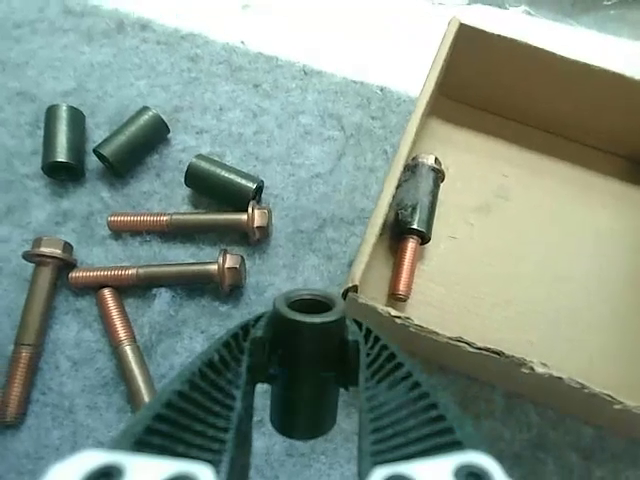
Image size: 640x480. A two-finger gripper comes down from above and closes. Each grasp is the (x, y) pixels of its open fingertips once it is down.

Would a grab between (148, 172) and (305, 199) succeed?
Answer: Yes

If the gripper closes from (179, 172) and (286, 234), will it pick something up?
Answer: Yes

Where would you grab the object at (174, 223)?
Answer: [[169, 169], [296, 238]]

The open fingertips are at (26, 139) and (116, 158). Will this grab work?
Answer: No

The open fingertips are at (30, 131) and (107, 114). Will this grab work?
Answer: Yes

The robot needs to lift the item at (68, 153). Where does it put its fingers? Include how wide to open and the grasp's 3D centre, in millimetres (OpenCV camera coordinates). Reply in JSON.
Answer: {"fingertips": [[56, 210], [77, 93]], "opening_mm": 70, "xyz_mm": [-130, -46, 224]}

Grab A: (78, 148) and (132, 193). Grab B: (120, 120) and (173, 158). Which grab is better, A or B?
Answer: B

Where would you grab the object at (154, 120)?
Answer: [[109, 127], [166, 167]]

